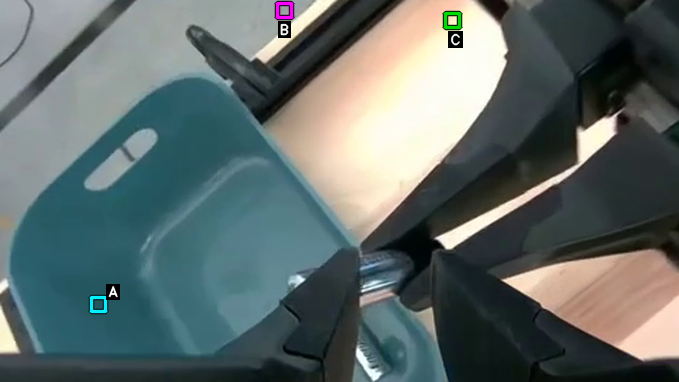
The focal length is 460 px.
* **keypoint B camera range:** 137.0 cm
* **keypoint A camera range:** 25.1 cm
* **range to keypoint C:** 27.6 cm
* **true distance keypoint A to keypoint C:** 26.1 cm
